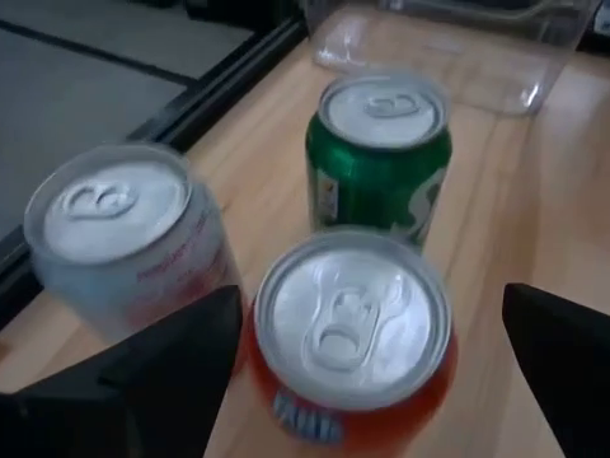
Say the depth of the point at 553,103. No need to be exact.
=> 366 millimetres
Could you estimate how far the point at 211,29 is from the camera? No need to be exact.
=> 2286 millimetres
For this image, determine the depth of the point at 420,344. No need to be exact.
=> 105 millimetres
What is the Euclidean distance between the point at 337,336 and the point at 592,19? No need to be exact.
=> 510 millimetres
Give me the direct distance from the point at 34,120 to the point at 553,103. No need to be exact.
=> 2055 millimetres
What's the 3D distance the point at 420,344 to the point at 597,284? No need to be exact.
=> 212 millimetres
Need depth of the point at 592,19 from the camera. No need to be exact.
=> 426 millimetres
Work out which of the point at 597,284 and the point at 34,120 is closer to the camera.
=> the point at 597,284
